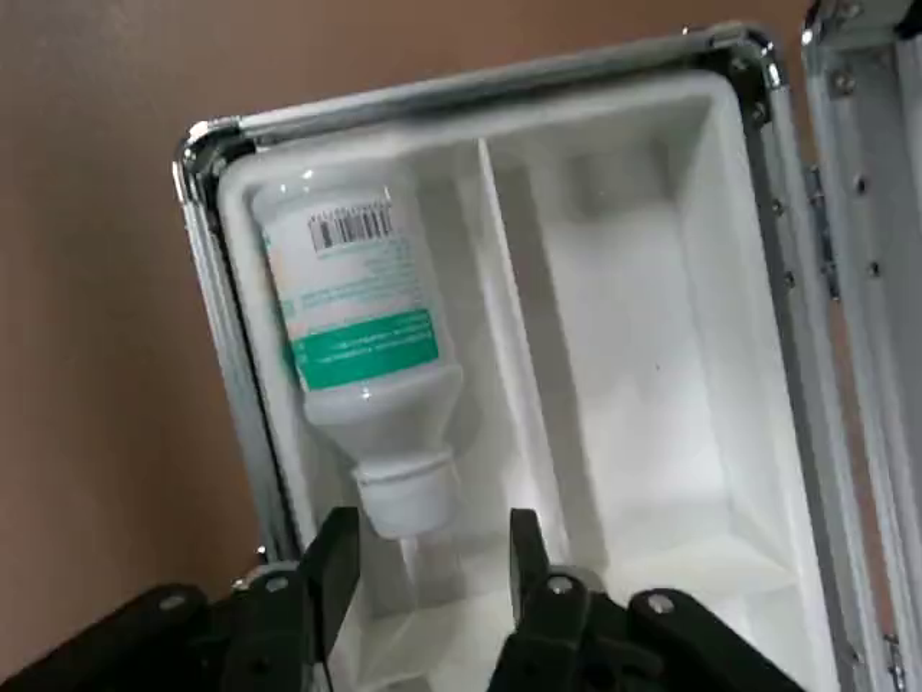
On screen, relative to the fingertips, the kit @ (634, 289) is higher.
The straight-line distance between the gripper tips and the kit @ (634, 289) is 10.1 cm.
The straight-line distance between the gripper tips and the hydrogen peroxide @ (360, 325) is 6.2 cm.
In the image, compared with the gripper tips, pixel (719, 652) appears lower.
